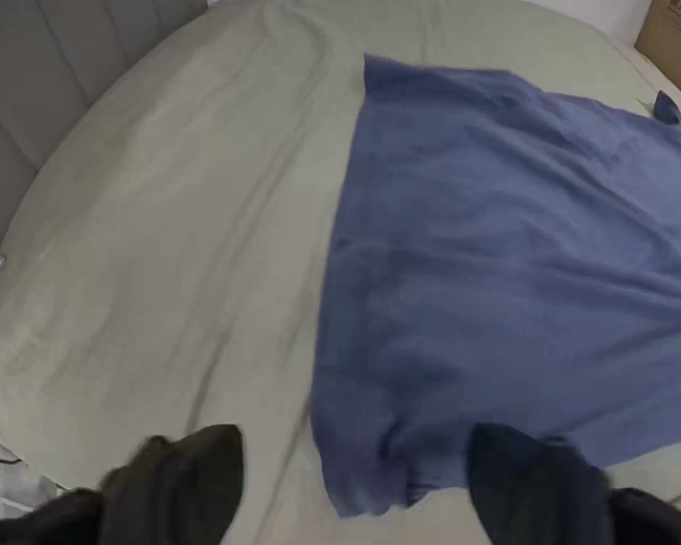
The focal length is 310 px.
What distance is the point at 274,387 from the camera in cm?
14.8

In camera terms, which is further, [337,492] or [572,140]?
[572,140]

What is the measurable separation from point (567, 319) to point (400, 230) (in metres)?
0.116

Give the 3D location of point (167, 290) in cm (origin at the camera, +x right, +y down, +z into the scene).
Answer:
(-11.1, 1.0, 18.0)

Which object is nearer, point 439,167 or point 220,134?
point 439,167

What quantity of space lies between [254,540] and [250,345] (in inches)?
4.16

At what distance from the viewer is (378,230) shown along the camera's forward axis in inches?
7.28

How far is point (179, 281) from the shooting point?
18.2 centimetres

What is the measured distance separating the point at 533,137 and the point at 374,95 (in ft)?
0.480

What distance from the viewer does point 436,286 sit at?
16.3 centimetres

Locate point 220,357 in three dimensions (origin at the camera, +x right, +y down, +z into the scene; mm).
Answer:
(-66, 45, 157)

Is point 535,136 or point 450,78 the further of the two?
point 450,78

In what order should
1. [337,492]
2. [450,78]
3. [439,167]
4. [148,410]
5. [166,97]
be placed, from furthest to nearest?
1. [166,97]
2. [450,78]
3. [439,167]
4. [148,410]
5. [337,492]

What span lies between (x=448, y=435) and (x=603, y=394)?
3.96 inches

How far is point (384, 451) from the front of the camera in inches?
5.05

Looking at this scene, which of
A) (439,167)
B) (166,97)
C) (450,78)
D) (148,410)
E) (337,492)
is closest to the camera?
(337,492)

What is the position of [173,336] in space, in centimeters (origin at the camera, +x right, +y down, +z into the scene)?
(-10.0, 3.6, 16.5)

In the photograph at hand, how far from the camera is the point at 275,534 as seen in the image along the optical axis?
0.113 meters

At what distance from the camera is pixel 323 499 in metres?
0.121

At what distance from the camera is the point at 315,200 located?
202 mm

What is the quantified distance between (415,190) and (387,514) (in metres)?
0.190

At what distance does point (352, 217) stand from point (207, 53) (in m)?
0.418

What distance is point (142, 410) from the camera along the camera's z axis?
0.145 m
